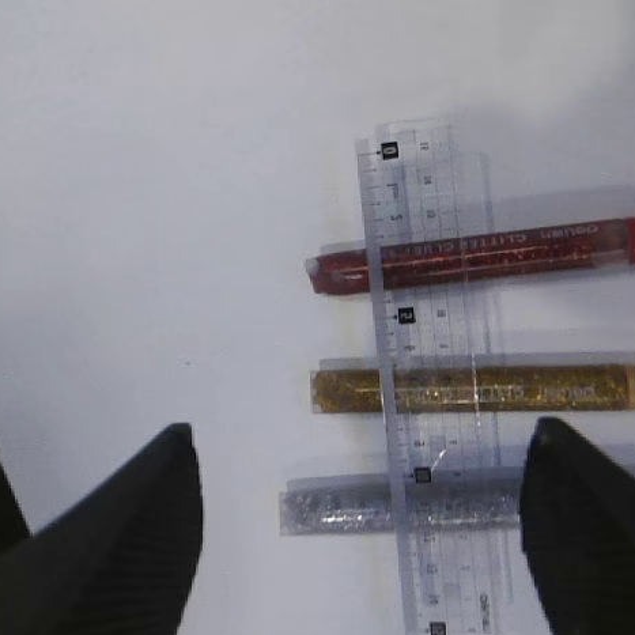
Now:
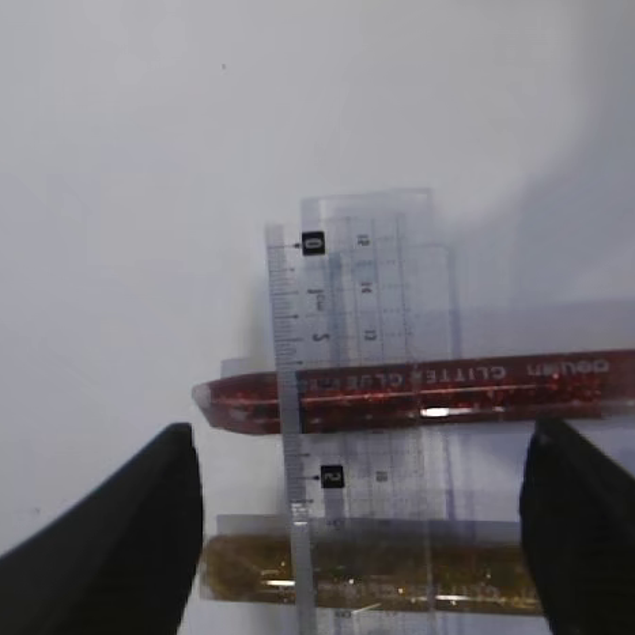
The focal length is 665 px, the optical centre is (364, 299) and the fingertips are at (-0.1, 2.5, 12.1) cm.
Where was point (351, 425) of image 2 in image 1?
[419, 279]
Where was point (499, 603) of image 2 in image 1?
[523, 401]
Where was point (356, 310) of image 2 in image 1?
[421, 197]
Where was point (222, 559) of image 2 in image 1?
[328, 383]
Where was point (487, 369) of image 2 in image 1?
[513, 236]
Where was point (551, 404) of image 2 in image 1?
[557, 258]
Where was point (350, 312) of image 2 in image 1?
[416, 198]
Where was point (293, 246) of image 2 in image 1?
[375, 153]
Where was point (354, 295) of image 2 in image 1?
[419, 186]
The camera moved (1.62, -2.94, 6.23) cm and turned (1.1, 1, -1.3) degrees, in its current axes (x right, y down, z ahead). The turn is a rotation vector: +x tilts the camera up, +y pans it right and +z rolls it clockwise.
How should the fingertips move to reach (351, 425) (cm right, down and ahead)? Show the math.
Match in image 1: (419, 279)
Lens distortion: small
Without the rotation = (419, 279) rotated by (-1.1, -1, 1.3) degrees = (408, 293)
Parallax in y = 293 − 425 = -132 px
Pixels from centre = 293 − 299 = -6 px
Depth = (focal length × move down − pixels from centre × move ahead) / parallax = (665 × (-2.94) − (-6) × 6.23) / (-132) = (-1955.1 − (-37.38)) / (-132) = -1917.72 / (-132) = 14.5 cm
Right of the camera = (x − centre x) × depth / focal length = (351 − 364) × 14.5 / 665 = -0.3 cm
Down from the camera = (y − centre y) × depth / focal length = (425 − 299) × 14.5 / 665 = 2.7 cm
Offset = (right, down, depth) − fingertips = (-0.3, 2.7, 14.5) − (-0.1, 2.5, 12.1) = (-0.2, 0.2, 2.4) cm
Between the fingers? no
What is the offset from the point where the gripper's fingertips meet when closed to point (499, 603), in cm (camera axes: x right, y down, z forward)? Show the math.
Match in image 1: (523, 401)
Lens distortion: small
Without the rotation = (523, 401) rotated by (-1.1, -1, 1.3) degrees = (509, 417)
Parallax in y = 417 − 603 = -186 px
Pixels from centre = 417 − 299 = 118 px
Depth = (focal length × move down − pixels from centre × move ahead) / parallax = (665 × (-2.94) − 118 × 6.23) / (-186) = (-1955.1 − 735.14) / (-186) = -2690.24 / (-186) = 14.5 cm
Right of the camera = (x − centre x) × depth / focal length = (499 − 364) × 14.5 / 665 = 2.9 cm
Down from the camera = (y − centre y) × depth / focal length = (603 − 299) × 14.5 / 665 = 6.6 cm
Offset = (right, down, depth) − fingertips = (2.9, 6.6, 14.5) − (-0.1, 2.5, 12.1) = (3.0, 4.1, 2.4) cm
Between the fingers? no
